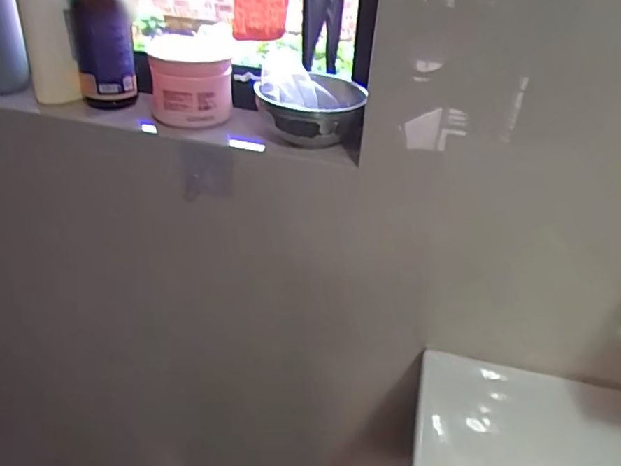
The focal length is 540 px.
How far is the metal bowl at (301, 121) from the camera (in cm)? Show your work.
Edges: (255, 102), (366, 102)
Actual size ≈ 13.6 cm
Size in pixels = 366 - 255 = 111 px
Distance = focal length * actual size / size in pixels = 540 * 13.6 / 111 = 66.2 cm
